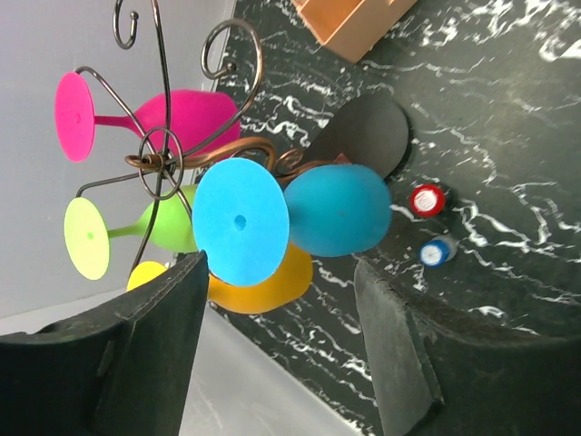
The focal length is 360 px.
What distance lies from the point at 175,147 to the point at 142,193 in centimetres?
41.7

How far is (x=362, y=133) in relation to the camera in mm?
490

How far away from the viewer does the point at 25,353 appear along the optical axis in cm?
4.6

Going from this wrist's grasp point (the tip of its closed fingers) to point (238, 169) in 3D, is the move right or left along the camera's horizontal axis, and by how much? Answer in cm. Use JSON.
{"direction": "left", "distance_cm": 2.4}

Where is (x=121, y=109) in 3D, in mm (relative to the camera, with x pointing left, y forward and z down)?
(275, 598, -188)

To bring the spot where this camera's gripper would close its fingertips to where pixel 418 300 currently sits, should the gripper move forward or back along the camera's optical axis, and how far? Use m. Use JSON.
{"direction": "back", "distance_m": 0.053}

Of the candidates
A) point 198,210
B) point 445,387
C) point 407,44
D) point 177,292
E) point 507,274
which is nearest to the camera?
point 445,387

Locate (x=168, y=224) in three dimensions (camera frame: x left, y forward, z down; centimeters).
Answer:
(12.5, 38.6, 0.5)

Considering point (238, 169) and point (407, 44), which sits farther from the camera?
point (407, 44)

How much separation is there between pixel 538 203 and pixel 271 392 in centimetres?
50.1

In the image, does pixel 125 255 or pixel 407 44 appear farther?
pixel 125 255

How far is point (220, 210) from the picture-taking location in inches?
8.51

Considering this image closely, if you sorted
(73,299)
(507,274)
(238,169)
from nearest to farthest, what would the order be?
1. (238,169)
2. (507,274)
3. (73,299)

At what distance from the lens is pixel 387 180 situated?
1.619 feet

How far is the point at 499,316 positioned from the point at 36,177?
684 mm

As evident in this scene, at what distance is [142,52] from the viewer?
583mm

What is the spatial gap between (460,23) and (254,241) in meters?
0.405

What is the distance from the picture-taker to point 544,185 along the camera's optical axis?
1.276ft

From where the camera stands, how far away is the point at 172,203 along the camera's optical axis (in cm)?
38.5

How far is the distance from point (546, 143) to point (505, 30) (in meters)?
0.136

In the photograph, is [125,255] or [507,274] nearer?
[507,274]

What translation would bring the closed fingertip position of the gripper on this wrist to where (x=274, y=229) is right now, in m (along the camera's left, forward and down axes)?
(0.003, 0.044, -0.014)

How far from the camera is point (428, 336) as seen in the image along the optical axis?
0.073m

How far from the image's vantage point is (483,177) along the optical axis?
0.423m

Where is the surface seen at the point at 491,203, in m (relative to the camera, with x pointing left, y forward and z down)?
(-0.247, 0.420, -0.021)

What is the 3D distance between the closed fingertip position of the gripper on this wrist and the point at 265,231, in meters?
0.050

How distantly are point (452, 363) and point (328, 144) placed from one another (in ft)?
1.583
